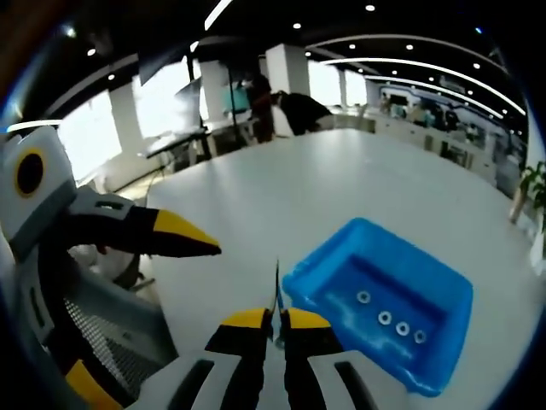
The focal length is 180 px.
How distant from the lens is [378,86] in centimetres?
389.0

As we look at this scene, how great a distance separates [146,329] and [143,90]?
4.258 metres

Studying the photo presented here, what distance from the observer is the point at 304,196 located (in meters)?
0.345

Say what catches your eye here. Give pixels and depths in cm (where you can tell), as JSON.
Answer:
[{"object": "table", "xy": [281, 196], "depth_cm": 35.3}, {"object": "blue container", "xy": [368, 330], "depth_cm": 13.4}, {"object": "thin tweezers", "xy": [277, 295]}]

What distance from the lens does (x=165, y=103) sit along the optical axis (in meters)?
2.647

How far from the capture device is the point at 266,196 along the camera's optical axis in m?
0.361

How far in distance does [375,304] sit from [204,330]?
0.593ft

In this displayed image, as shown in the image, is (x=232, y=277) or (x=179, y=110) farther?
(x=179, y=110)

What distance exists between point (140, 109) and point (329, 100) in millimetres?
4671

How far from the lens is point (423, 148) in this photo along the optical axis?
1.557m

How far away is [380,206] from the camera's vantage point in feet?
0.981

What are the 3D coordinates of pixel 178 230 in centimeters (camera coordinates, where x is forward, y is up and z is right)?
(10.7, -0.7, -6.3)

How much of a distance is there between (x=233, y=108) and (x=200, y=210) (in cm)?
158.2

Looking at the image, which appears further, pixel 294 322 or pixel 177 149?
pixel 177 149

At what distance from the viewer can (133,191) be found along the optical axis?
2.683 meters

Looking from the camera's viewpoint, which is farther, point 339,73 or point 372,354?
point 339,73

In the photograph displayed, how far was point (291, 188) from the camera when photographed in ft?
1.248

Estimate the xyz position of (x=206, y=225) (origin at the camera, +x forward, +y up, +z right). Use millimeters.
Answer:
(301, -11, -119)
